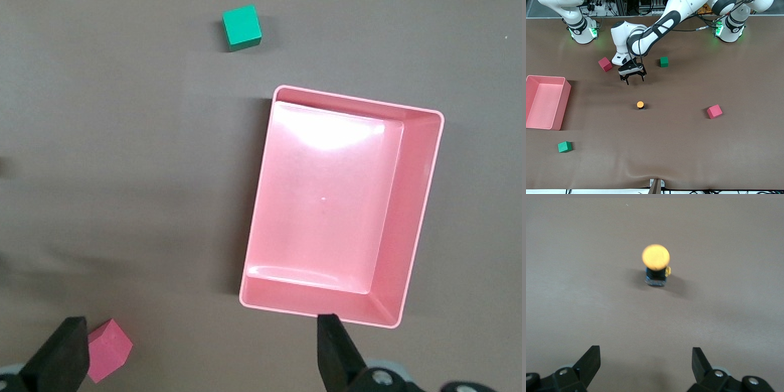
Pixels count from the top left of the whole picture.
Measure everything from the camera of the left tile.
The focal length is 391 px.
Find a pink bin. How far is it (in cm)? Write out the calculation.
Position in the image: (412, 228)
Opposite edges: (257, 194), (421, 222)
Span in pixels = √((421 − 257)² + (222 − 194)²) = 166 px
Actual span ≈ 25.0 cm
Depth = focal length × actual span / span in pixels = 391 × 25.0 / 166 = 58.9 cm
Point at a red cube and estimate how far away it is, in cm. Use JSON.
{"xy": [108, 349], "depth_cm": 60.6}
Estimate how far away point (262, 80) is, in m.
0.625
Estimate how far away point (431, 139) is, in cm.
55.4
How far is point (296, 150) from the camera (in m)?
0.636
